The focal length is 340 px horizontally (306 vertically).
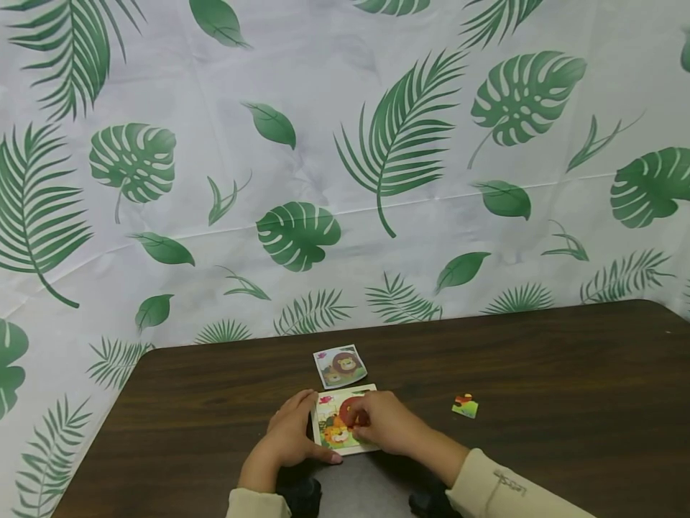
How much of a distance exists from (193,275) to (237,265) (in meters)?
0.089

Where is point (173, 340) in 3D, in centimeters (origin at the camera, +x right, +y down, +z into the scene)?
(-35.8, 18.9, 67.9)

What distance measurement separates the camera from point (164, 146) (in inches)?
19.73

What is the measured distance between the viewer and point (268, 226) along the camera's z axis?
0.595m

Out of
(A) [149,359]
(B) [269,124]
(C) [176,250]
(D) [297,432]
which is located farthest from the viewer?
(A) [149,359]

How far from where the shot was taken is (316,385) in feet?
1.899

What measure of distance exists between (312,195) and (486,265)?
0.356 m

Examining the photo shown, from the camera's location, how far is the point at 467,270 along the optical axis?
2.232 feet

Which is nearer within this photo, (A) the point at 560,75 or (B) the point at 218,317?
(A) the point at 560,75

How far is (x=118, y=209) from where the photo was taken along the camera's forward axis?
1.763 ft

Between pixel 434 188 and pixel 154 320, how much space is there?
592 mm

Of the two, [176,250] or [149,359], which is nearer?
[176,250]

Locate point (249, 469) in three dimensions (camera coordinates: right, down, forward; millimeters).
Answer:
(-110, 269, 385)

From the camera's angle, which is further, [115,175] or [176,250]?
[176,250]

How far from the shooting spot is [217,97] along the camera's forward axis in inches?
18.84

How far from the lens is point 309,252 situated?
0.624 meters

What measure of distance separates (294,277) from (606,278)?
596mm

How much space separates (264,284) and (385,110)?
1.269ft

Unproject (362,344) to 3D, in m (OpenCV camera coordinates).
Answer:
(0.031, 0.181, 0.663)

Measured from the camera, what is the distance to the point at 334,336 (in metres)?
0.693

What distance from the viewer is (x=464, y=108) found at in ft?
1.767

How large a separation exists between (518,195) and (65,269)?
745mm

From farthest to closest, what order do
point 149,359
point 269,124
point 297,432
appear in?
1. point 149,359
2. point 269,124
3. point 297,432
